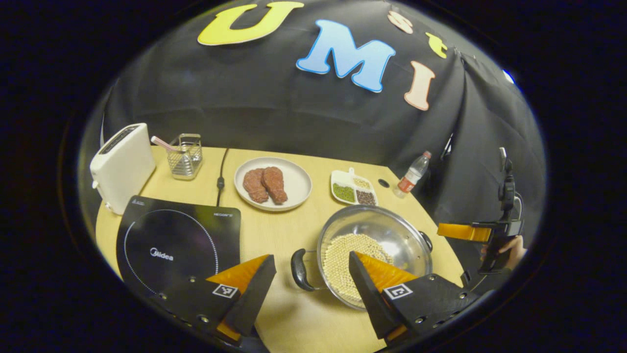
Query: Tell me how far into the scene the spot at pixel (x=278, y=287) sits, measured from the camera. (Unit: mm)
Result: 209 mm
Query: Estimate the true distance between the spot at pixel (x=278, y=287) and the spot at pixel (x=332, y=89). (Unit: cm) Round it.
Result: 67 cm
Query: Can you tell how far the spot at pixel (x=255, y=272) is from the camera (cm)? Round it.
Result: 10 cm
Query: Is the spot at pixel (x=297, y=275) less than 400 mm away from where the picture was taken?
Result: yes
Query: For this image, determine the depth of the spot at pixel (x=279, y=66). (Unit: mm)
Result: 381 mm
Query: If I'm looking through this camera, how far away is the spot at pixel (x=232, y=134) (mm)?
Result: 499 mm
